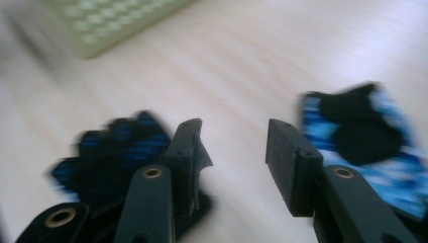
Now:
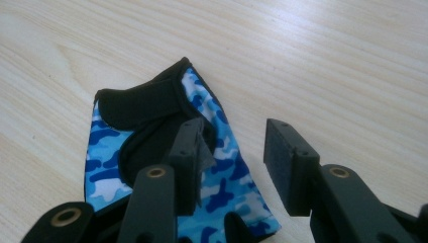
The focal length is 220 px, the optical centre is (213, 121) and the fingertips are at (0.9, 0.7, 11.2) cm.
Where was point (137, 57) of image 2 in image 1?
[321, 74]
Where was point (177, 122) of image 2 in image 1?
[371, 125]
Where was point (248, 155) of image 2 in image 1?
out of view
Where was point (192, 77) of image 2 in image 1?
[381, 95]
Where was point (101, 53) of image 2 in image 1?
[294, 67]
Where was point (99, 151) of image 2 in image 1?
[315, 131]
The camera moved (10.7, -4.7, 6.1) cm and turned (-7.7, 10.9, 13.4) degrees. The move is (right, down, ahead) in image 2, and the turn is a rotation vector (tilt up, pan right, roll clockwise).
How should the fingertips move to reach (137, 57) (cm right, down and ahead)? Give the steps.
Match in image 1: (321, 74)
Lens distortion: small
With the camera's turn undone = (321, 74) rotated by (7.7, -10.9, -13.4) degrees = (260, 28)
Parallax in x = 260 - 137 = 123 px
Pixels from centre = 260 - 213 = 47 px
Depth = (focal length * move right - pixels from centre * move ahead) / parallax = (220 * 10.7 - 47 * 6.1) / 123 = (2354 - 286.7) / 123 = 2067.3 / 123 = 16.8 cm
Right of the camera = (x - centre x) * depth / focal length = (137 - 213) * 16.8 / 220 = -5.8 cm
Down from the camera = (y - centre y) * depth / focal length = (57 - 121) * 16.8 / 220 = -4.9 cm
Offset = (right, down, depth) - fingertips = (-5.8, -4.9, 16.8) - (0.9, 0.7, 11.2) = (-6.7, -5.6, 5.6) cm
Between the fingers? no
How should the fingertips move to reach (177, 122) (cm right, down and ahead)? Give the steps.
Match in image 1: (371, 125)
Lens distortion: small
With the camera's turn undone = (371, 125) rotated by (7.7, -10.9, -13.4) degrees = (311, 68)
Parallax in x = 311 - 177 = 134 px
Pixels from centre = 311 - 213 = 98 px
Depth = (focal length * move right - pixels from centre * move ahead) / parallax = (220 * 10.7 - 98 * 6.1) / 134 = (2354 - 597.8) / 134 = 1756.2 / 134 = 13.1 cm
Right of the camera = (x - centre x) * depth / focal length = (177 - 213) * 13.1 / 220 = -2.1 cm
Down from the camera = (y - centre y) * depth / focal length = (122 - 121) * 13.1 / 220 = 0.1 cm
Offset = (right, down, depth) - fingertips = (-2.1, 0.1, 13.1) - (0.9, 0.7, 11.2) = (-3.0, -0.6, 1.9) cm
Between the fingers? no
